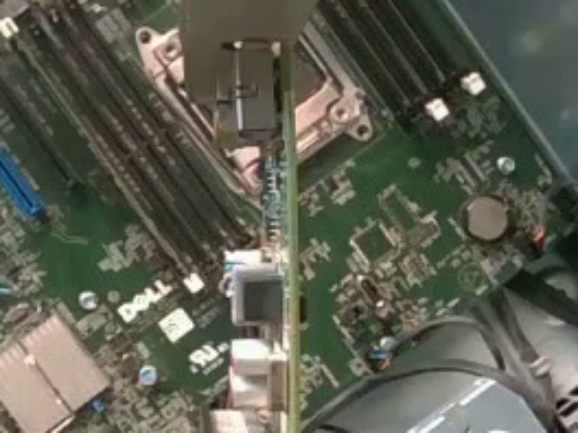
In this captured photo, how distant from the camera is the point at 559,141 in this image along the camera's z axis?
0.40 metres

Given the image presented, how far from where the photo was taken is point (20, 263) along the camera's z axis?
387 millimetres

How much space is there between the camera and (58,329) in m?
0.38

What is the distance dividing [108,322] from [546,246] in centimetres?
20.8

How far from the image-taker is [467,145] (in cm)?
41.7

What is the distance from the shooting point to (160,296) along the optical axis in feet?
1.29

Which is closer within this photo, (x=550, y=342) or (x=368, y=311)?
(x=368, y=311)

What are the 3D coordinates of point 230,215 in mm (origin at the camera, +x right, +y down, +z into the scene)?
(-27, 0, 399)

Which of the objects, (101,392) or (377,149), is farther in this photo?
(377,149)

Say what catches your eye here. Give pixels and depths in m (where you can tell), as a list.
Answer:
- gpu (266,431)
- motherboard (60,211): 0.391 m

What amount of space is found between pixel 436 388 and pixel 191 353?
119mm

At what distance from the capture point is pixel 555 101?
384 millimetres

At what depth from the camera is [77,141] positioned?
0.39 metres

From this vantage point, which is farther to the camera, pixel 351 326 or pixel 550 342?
pixel 550 342

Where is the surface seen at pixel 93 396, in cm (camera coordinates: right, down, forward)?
(-9.0, 8.3, 38.5)

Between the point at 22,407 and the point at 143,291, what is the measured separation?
0.08 m

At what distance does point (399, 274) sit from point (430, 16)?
121mm

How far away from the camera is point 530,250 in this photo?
41.1 centimetres
